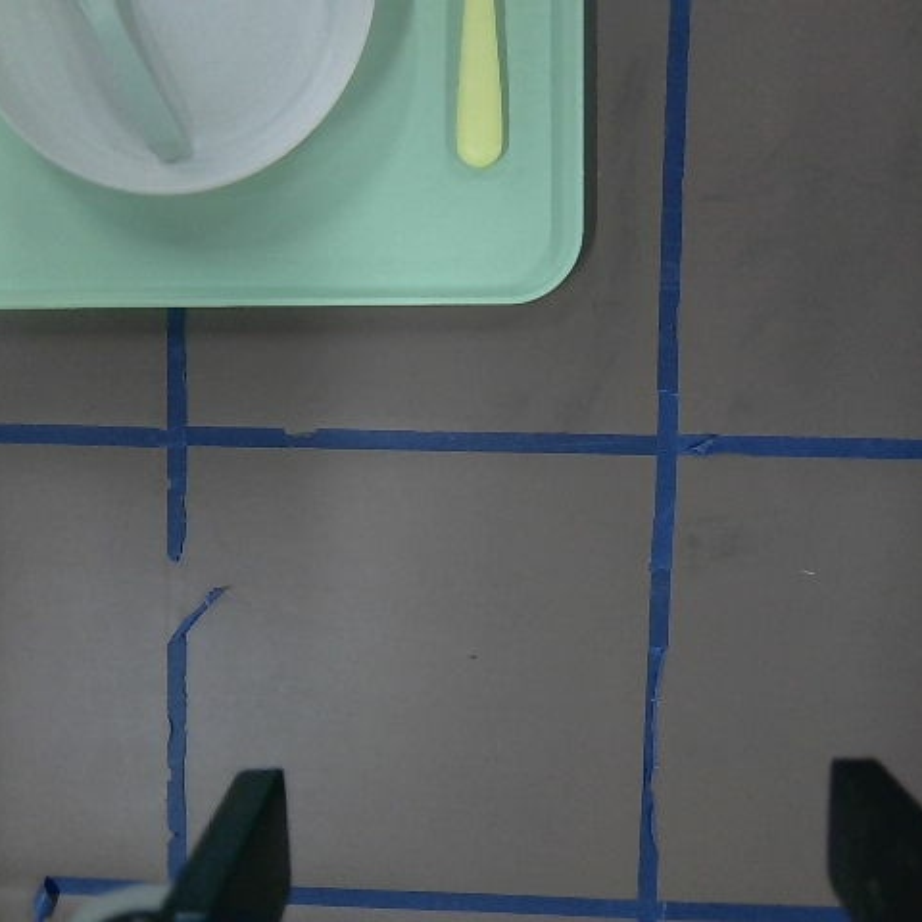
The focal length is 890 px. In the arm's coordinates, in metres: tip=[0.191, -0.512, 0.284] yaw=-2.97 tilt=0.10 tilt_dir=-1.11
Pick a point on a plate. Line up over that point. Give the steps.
Plate: at (254, 98)
Going straight down, the gripper lands at: (533, 575)
Error right in the image ~ -0.129 m
Error up in the image ~ 0.236 m
Image right, in the arm's axes = (cos(yaw), sin(yaw)) = (cos(-2.97), sin(-2.97)) = (-0.985, -0.171)
Image up, in the arm's axes = (-sin(yaw), cos(yaw)) = (0.171, -0.985)
Move = error right * image right + error up * image up = -0.129 * (-0.985, -0.171) + 0.236 * (0.171, -0.985) = (0.167, -0.210) m
New position = tip + move = (0.191, -0.512) + (0.167, -0.210) = (0.358, -0.722) m
Length of the move = sqrt(0.167**2 + (-0.210)**2) = 0.268 m
Lined up before the move (within 0.02 m)? 0.268 >= 0.02, so no
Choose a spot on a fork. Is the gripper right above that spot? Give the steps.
Fork: at (479, 87)
Going straight down, the gripper lands at: (533, 575)
Error right in the image ~ -0.019 m
Error up in the image ~ 0.236 m
Image right, in the arm's axes = (cos(yaw), sin(yaw)) = (cos(-2.97), sin(-2.97)) = (-0.985, -0.171)
Image up, in the arm's axes = (-sin(yaw), cos(yaw)) = (0.171, -0.985)
Move = error right * image right + error up * image up = -0.019 * (-0.985, -0.171) + 0.236 * (0.171, -0.985) = (0.059, -0.229) m
New position = tip + move = (0.191, -0.512) + (0.059, -0.229) = (0.250, -0.741) m
Length of the move = sqrt(0.059**2 + (-0.229)**2) = 0.236 m
Lined up (within 0.02 m)? 0.236 >= 0.02, so no
